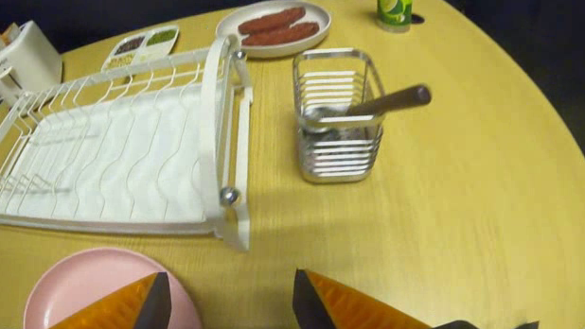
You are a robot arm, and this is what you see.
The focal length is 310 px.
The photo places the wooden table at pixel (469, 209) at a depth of 25.0 cm.
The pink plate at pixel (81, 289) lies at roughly 21.4 cm from the camera.
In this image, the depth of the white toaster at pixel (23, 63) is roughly 37.5 cm.
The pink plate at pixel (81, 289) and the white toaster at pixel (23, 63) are 48.4 cm apart.
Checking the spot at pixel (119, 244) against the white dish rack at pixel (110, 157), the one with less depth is the spot at pixel (119, 244).
